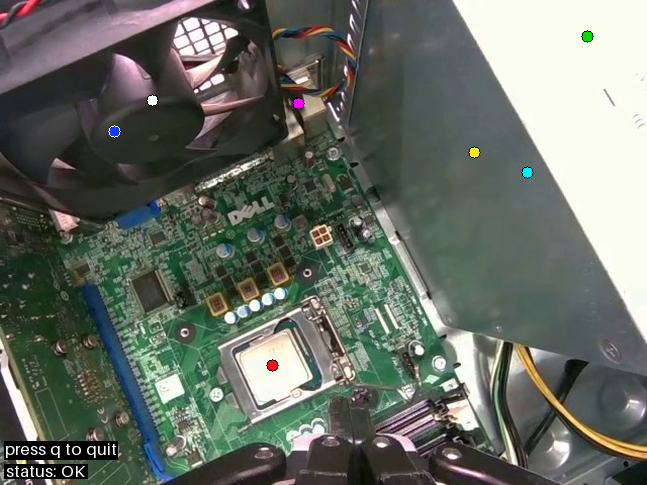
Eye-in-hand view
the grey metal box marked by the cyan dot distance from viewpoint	9.6 cm.
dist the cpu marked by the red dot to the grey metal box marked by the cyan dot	16.2 cm.
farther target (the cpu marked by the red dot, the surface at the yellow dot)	The cpu marked by the red dot.
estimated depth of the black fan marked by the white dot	11.8 cm.
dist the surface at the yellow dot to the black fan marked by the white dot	9.6 cm.
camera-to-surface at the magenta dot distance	20.5 cm.
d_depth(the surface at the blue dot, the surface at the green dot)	3.1 cm.
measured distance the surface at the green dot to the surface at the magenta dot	13.8 cm.
